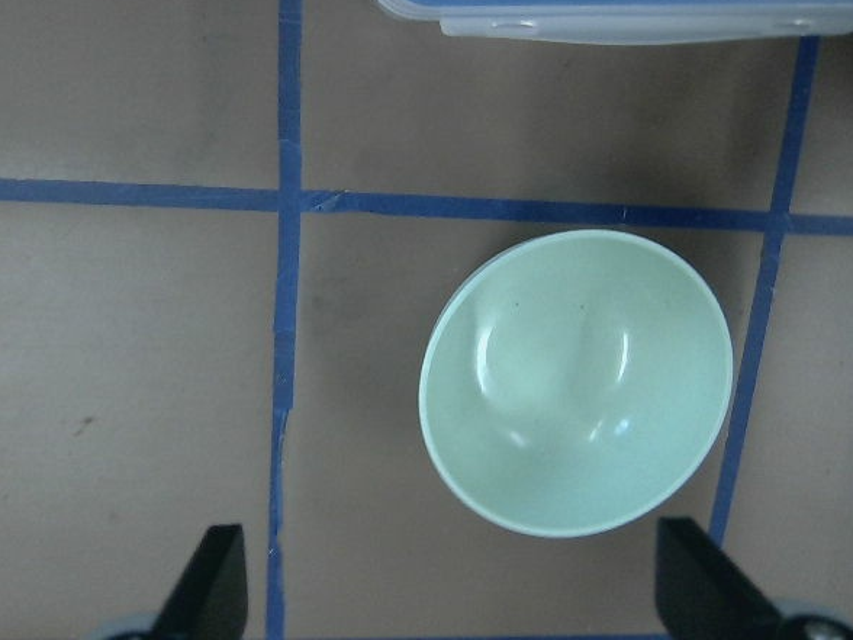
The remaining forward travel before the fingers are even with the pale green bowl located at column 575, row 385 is eighteen centimetres.
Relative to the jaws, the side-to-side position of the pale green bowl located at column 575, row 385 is eight centimetres to the right.
